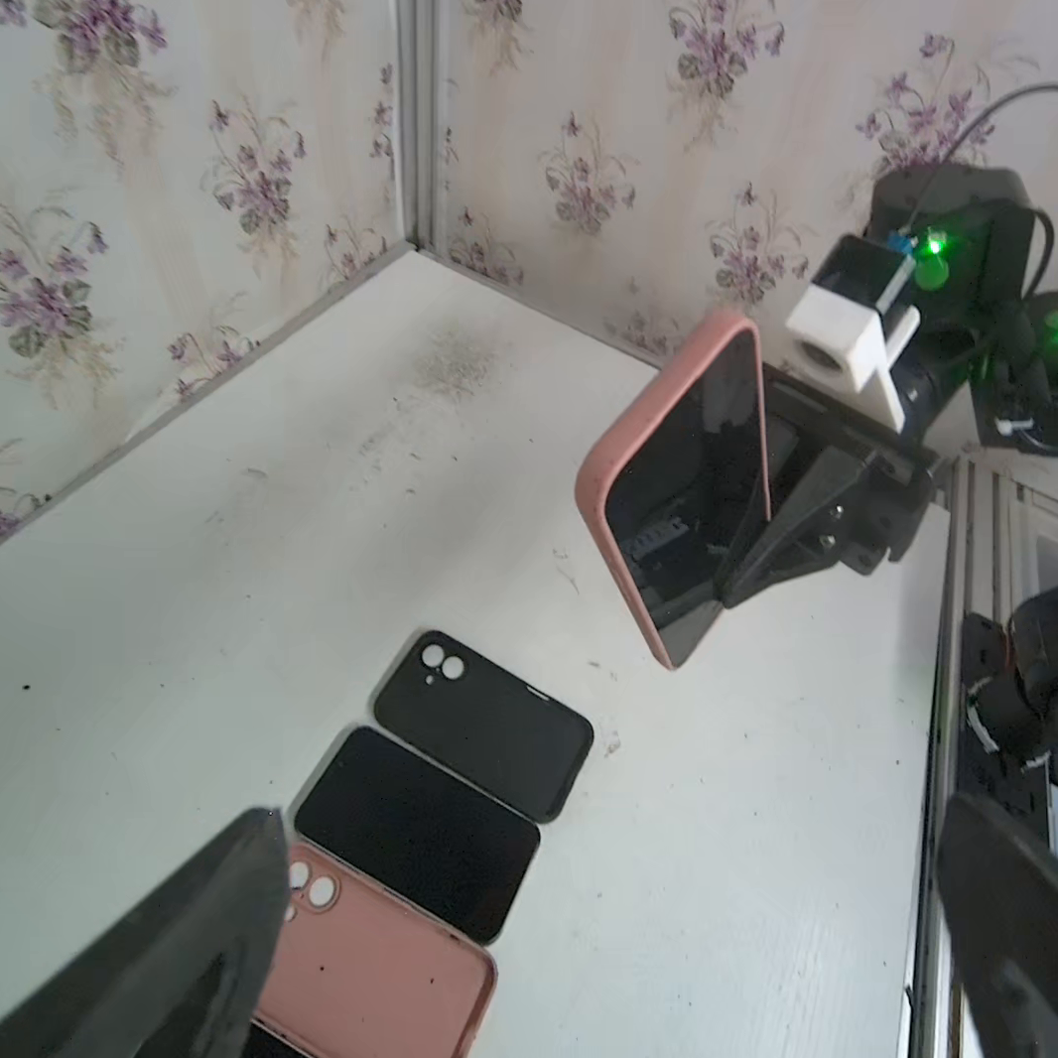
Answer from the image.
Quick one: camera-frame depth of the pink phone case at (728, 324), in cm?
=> Around 19.0 cm.
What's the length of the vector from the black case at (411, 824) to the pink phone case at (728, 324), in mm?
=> Close to 391 mm.
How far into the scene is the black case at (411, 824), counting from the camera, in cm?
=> It's roughly 43.4 cm from the lens.
